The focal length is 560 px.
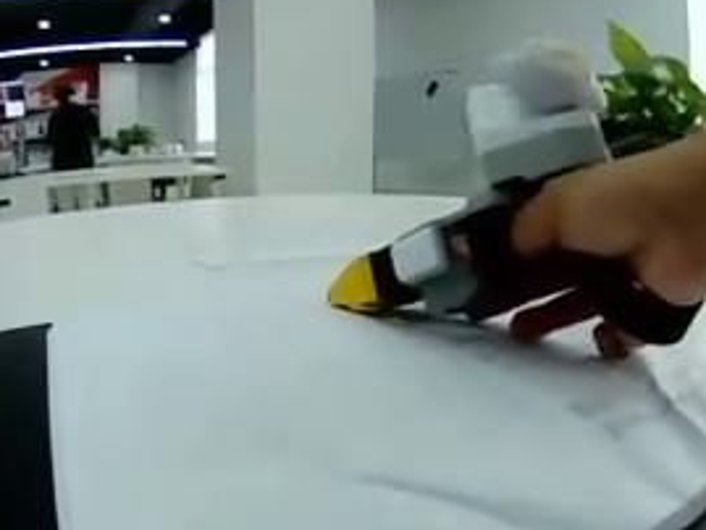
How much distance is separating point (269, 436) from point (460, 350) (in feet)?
0.41

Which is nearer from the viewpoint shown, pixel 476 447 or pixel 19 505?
pixel 19 505

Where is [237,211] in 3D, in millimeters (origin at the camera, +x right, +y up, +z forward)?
(-183, 90, 879)

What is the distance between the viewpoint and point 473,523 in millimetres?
150

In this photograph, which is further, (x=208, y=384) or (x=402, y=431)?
(x=208, y=384)

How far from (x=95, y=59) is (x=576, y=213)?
7.03 m

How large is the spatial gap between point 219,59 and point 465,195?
1661 mm

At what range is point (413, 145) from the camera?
360.3 cm

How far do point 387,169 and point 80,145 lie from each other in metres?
2.41

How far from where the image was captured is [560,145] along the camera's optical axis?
9.89 inches

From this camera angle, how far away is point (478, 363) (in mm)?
267

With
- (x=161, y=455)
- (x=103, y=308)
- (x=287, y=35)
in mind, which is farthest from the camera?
(x=287, y=35)

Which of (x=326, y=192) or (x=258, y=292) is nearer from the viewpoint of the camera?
(x=258, y=292)

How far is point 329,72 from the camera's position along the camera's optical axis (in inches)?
115.46

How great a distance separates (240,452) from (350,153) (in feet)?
9.88

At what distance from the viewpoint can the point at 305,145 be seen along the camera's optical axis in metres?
2.95

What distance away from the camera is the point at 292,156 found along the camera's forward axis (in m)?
2.92

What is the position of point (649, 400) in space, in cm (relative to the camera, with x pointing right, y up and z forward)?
(14.4, -5.5, 23.2)

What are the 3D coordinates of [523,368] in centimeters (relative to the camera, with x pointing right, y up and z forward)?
(8.5, -4.7, 26.1)

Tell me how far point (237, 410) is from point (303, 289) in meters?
0.17

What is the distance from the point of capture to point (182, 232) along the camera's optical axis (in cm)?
68.2

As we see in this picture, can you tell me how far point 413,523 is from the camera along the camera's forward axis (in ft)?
0.49

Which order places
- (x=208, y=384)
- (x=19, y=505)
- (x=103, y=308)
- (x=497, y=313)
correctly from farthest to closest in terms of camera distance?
(x=103, y=308) → (x=497, y=313) → (x=208, y=384) → (x=19, y=505)
